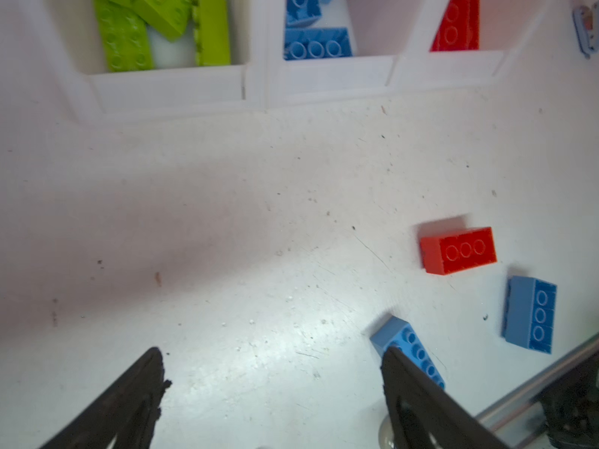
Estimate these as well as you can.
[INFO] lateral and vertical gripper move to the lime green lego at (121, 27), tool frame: left 0.106 m, up 0.123 m
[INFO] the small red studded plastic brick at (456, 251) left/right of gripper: right
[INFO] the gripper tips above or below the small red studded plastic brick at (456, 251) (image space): below
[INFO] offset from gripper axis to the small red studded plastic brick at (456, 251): right 0.168 m, down 0.038 m
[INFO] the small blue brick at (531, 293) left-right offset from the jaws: right 0.253 m
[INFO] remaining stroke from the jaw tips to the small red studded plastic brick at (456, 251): 0.128 m
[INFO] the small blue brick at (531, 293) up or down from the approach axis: down
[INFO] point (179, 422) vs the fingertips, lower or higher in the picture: lower
